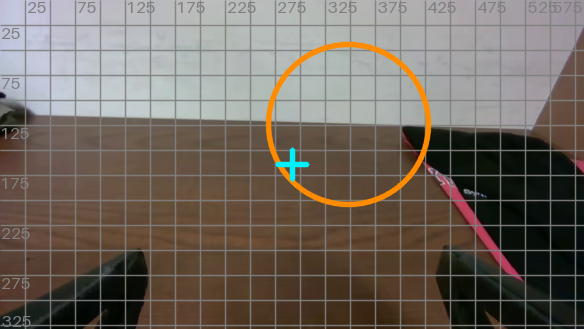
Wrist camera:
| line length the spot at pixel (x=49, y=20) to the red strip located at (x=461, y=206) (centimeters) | 72.5 |
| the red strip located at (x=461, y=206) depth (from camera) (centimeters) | 39.4 |
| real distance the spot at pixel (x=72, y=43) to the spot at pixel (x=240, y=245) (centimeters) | 49.9 |
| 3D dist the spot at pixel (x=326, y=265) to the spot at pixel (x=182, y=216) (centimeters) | 18.2 |
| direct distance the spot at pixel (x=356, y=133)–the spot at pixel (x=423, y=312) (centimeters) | 37.1 |
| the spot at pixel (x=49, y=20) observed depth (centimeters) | 51.0 |
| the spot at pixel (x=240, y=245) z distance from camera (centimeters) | 32.4 |
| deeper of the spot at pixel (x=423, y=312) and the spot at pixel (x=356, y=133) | spot at pixel (x=356, y=133) |
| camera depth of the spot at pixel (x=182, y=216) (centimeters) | 36.1 |
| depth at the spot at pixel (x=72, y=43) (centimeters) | 52.9 |
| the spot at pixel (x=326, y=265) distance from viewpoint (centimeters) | 30.6 |
